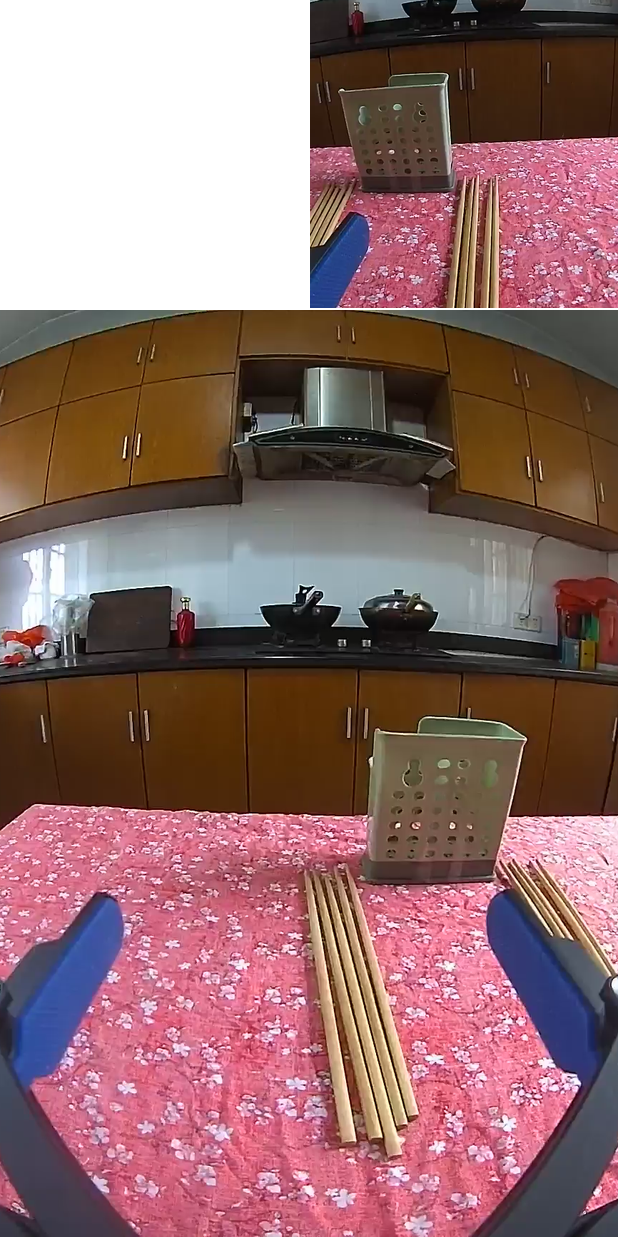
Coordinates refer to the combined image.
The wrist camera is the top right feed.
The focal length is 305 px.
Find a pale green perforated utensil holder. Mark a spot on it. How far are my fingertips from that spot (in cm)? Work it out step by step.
Where the fingertips would meet: at (498, 210), depth ~ 12.9 cm
Pale green perforated utensil holder: at (400, 134), depth ~ 35.7 cm
Ahead = object depth - fingertip depth = 35.7 - 12.9 = 22.8 cm
Right of the fingertips ~ -11.6 cm
Down from the fingertips ~ -2.7 cm
Distance = sqrt(ahead**2 + right**2 + down**2) = sqrt(22.8**2 + (-11.6)**2 + (-2.7)**2) = 25.7 cm
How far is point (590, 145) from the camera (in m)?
0.51
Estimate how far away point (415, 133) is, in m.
0.36
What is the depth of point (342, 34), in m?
1.78
